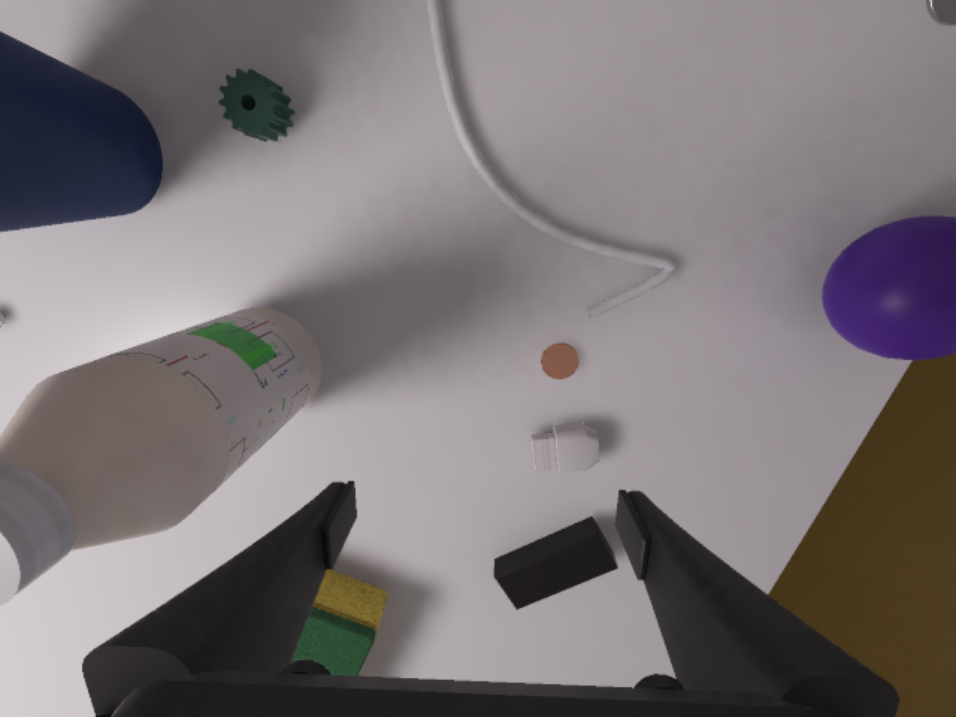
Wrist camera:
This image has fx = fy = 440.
[request] Sighting down the gripper, is the bottle near (144, 435) within 5cm of that line? Write 1 for yes and 0 for no.
[reply] 0
[request] How far ahead of your fingertips is the ball near (896, 290), counting only the way the gripper faces? Answer in centimetres. A rough figure will do.
[reply] 7
[request] What's the offset between my fingertips and the gear near (266, 111), per axis of my own frame? Answer in centimetres. A rough figure will do.
[reply] 9 left; 11 up; 10 forward
[request] Give the lateral move that would center the gripper on the ball near (896, 290). Answer in centimetres. A rough figure will do.
[reply] 14 right
[request] Looking at the image, is the block near (554, 563) situated on the gripper's left or right?
[reply] right
[request] right shift needed to reach the coin near (559, 360)? Write 1 for yes and 0 for no.
[reply] 1
[request] Q: lateral offset of point (395, 315) from the end effector's fingertips. Answer in centimetres. A rough figure will do.
[reply] 5 left
[request] Move the jaws to point at point (165, 356): how far each way? Answer in centimetres. A rough figure will do.
[reply] 10 left; 2 up
